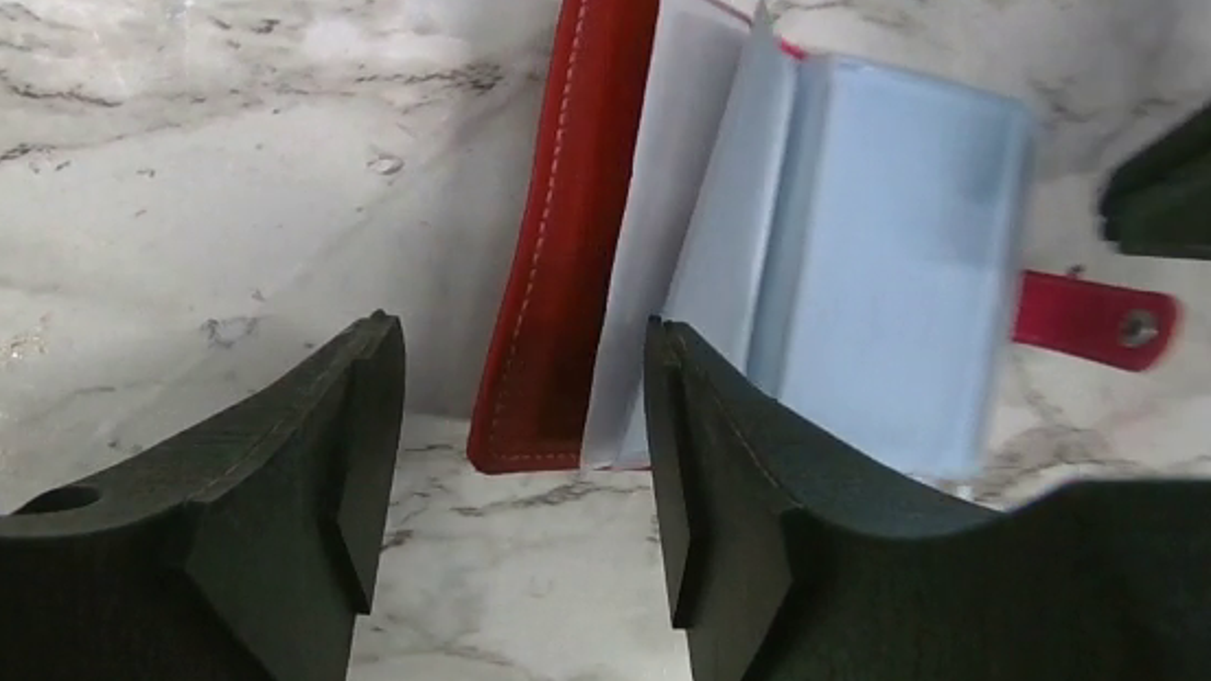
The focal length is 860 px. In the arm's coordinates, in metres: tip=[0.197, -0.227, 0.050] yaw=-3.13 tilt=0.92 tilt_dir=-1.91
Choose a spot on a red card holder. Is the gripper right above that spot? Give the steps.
Red card holder: pixel (533, 401)
Where the gripper would land: (490, 327)
Error right in the picture: about 0.009 m
Error up in the picture: about -0.015 m
Picture right, in the arm's axes = (cos(yaw), sin(yaw)) = (cos(-3.13), sin(-3.13)) = (-1.000, -0.012)
Picture up, in the arm's axes = (-sin(yaw), cos(yaw)) = (0.012, -1.000)
Move = error right * picture right + error up * picture up = 0.009 * (-1.000, -0.012) + (-0.015) * (0.012, -1.000) = (-0.009, 0.015) m
New position = tip + move = (0.197, -0.227) + (-0.009, 0.015) = (0.188, -0.212) m
Length of the move = sqrt((-0.009)^2 + 0.015^2) = 0.017 m
Lined up (within 0.02 m)? 0.017 < 0.02, so yes
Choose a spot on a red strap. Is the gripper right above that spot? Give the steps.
Red strap: pixel (1120, 329)
Where the gripper would land: (490, 327)
Error right in the picture: about 0.155 m
Error up in the picture: about -0.008 m
Picture right, in the arm's axes = (cos(yaw), sin(yaw)) = (cos(-3.13), sin(-3.13)) = (-1.000, -0.012)
Picture up, in the arm's axes = (-sin(yaw), cos(yaw)) = (0.012, -1.000)
Move = error right * picture right + error up * picture up = 0.155 * (-1.000, -0.012) + (-0.008) * (0.012, -1.000) = (-0.155, 0.006) m
New position = tip + move = (0.197, -0.227) + (-0.155, 0.006) = (0.042, -0.221) m
Length of the move = sqrt((-0.155)^2 + 0.006^2) = 0.155 m
Lined up (within 0.02 m)? 0.155 >= 0.02, so no
